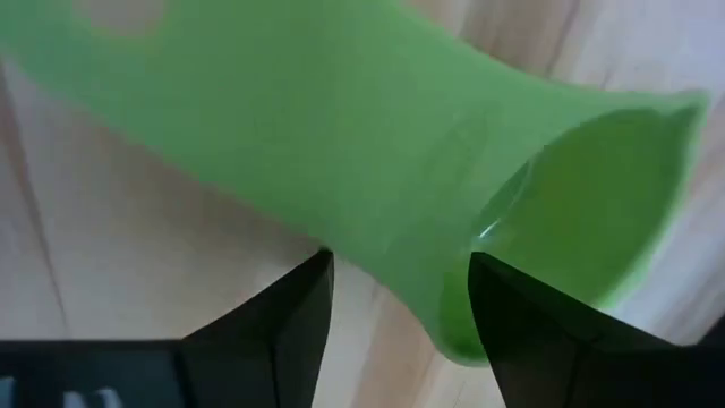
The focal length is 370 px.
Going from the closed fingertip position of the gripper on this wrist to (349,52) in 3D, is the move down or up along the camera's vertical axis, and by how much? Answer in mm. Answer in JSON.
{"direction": "up", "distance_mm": 48}

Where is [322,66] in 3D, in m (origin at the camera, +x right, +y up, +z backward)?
(-0.009, 0.027, -0.072)

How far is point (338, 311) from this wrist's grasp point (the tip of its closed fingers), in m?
0.028

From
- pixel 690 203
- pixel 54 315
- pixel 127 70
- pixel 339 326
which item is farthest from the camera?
pixel 690 203

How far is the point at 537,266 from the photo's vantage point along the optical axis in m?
0.116

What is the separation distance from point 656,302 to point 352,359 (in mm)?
225

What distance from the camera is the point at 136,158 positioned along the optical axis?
7.3 centimetres

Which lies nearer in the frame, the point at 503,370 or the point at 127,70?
the point at 127,70

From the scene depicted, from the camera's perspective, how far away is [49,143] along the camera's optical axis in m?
0.065

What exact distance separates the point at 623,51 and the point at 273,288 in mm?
124

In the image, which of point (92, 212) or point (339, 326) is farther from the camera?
point (339, 326)

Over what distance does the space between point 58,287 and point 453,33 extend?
4.16 inches

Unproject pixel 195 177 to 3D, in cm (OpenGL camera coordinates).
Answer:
(-3.7, 0.6, -7.9)

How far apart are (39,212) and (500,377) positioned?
104mm

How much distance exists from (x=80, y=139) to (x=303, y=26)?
46mm

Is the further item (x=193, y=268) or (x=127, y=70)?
(x=193, y=268)

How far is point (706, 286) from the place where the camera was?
26.7 centimetres

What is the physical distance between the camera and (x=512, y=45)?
0.095 m

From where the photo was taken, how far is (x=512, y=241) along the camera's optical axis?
0.401 feet

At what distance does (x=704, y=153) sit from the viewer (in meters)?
0.166

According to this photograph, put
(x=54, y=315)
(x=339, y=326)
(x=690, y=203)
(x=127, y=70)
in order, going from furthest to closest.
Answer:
(x=690, y=203) > (x=339, y=326) > (x=54, y=315) > (x=127, y=70)

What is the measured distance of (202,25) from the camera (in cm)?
6.5

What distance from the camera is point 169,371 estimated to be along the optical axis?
0.110ft

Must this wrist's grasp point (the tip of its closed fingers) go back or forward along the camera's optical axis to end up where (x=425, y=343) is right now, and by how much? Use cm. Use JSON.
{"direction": "forward", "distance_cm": 4.2}

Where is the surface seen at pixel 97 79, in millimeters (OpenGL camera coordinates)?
(-45, 21, -61)

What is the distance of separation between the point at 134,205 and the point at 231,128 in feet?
0.093

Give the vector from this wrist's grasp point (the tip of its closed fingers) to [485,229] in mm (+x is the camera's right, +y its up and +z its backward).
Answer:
(29, 10, -15)
